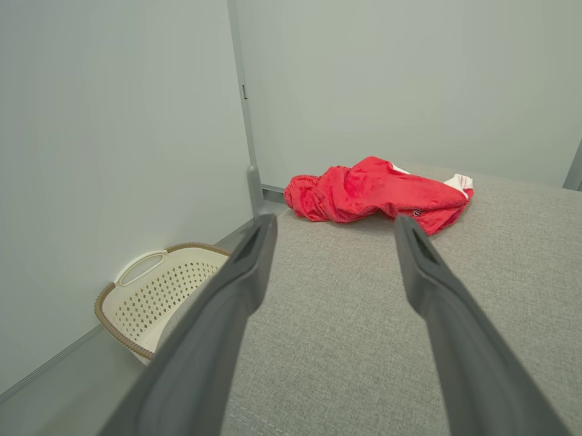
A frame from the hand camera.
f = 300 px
- Between the spot at pixel x=285, y=163 and the spot at pixel x=377, y=206, which is nearer the lens?
A. the spot at pixel x=285, y=163
B. the spot at pixel x=377, y=206
- B.
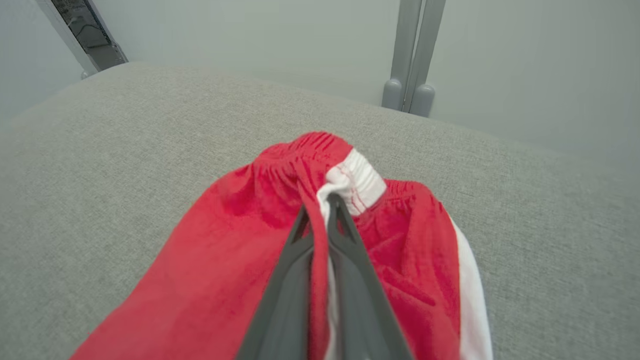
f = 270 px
- Between the spot at pixel x=600, y=324 and the spot at pixel x=517, y=80, which is nearer the lens?
A. the spot at pixel x=517, y=80
B. the spot at pixel x=600, y=324
- B.
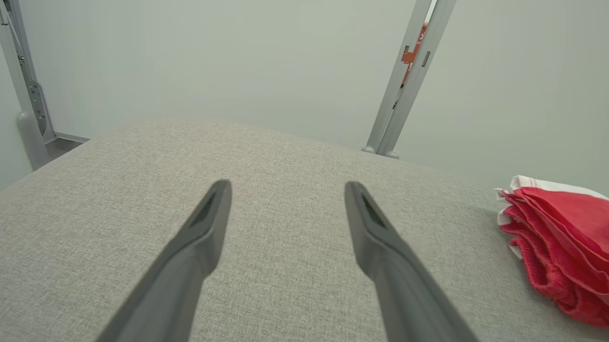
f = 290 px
- Between the spot at pixel x=110, y=197 and the spot at pixel x=345, y=112, which is nearer the lens?
A. the spot at pixel x=110, y=197
B. the spot at pixel x=345, y=112
- A.
